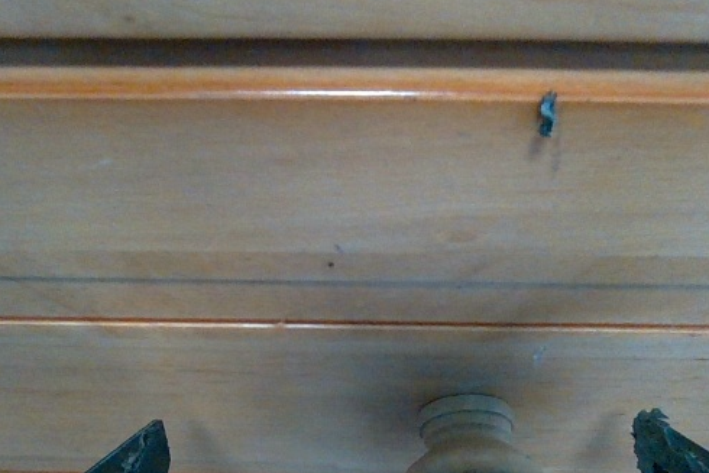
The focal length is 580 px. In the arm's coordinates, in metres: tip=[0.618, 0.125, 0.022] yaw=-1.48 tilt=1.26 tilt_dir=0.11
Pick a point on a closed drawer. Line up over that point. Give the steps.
Closed drawer: pixel (317, 213)
Spot straight below the gripper: (390, 435)
Offset right in the picture ≈ -0.010 m
Offset up in the picture ≈ 0.004 m
Picture right, in the arm's axes = (cos(yaw), sin(yaw)) = (cos(-1.48), sin(-1.48)) = (0.091, -0.996)
Picture up, in the arm's axes = (-sin(yaw), cos(yaw)) = (0.996, 0.091)
Move = offset right × picture right + offset up × picture up = -0.010 × (0.091, -0.996) + 0.004 × (0.996, 0.091) = (0.003, 0.010) m
Target = tip + move = (0.618, 0.125) + (0.003, 0.010) = (0.621, 0.135) m
Distance to move = √(0.003² + 0.010²) = 0.010 m
Lined up to begin with (within 0.02 m)? 0.010 < 0.02, so yes
